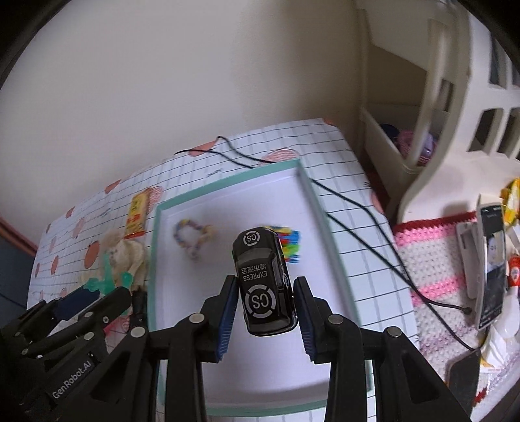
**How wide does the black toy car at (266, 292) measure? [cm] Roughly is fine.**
Looks like 3 cm.

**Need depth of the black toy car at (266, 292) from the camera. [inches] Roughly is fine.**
Looks like 4 in.

